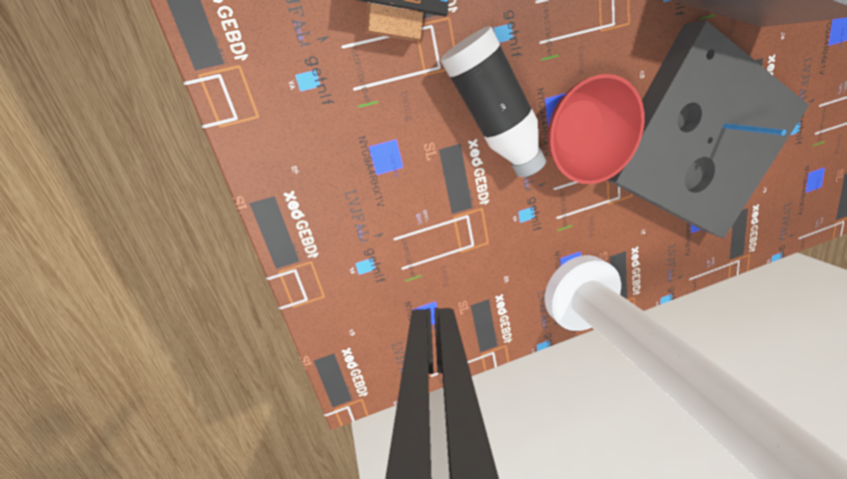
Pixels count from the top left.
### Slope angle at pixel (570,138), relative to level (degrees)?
0 degrees.

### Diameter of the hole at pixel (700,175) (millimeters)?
40 mm.

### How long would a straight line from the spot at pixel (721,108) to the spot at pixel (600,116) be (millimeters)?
129 mm.

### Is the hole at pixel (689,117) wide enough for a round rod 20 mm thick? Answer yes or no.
Yes.

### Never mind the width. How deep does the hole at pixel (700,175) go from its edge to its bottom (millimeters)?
13 mm.

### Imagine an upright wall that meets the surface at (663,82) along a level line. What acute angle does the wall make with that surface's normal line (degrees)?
90 degrees.

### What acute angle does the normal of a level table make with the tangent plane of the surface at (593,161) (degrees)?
42 degrees.

